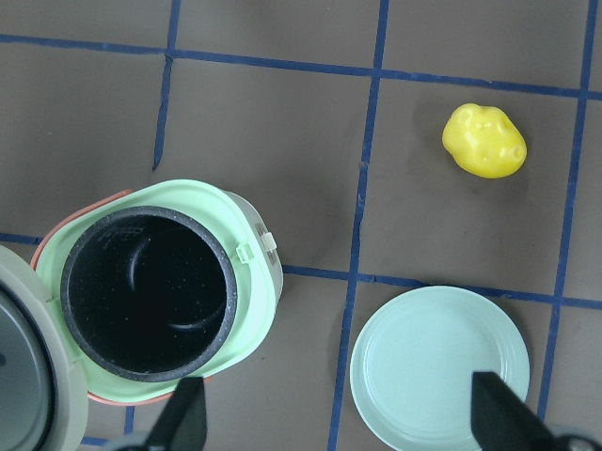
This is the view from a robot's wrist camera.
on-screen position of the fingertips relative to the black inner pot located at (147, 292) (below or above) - below
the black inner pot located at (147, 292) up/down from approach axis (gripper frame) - down: 4.0 centimetres
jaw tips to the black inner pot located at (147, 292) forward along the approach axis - 29.4 centimetres
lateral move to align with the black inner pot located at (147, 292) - left: 17.6 centimetres
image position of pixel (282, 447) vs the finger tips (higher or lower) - lower
